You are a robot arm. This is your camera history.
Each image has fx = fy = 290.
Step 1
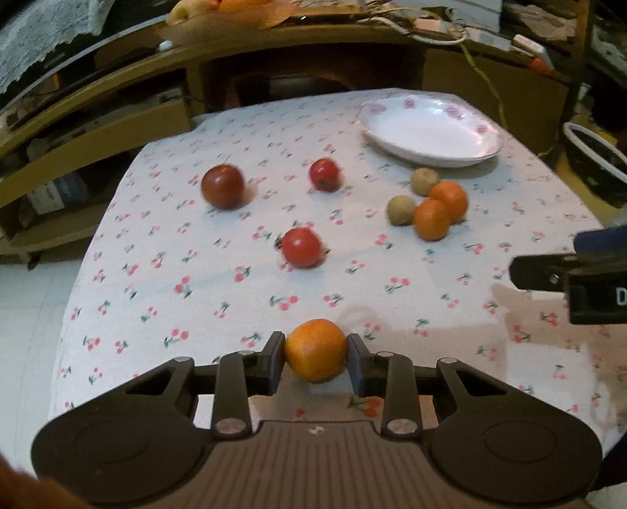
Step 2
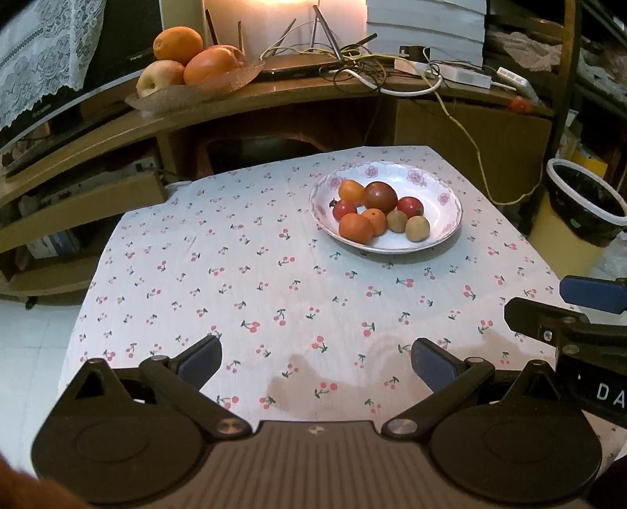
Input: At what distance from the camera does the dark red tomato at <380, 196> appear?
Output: Roughly 31.7 centimetres.
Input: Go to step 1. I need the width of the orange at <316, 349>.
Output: Something like 3.3 centimetres.
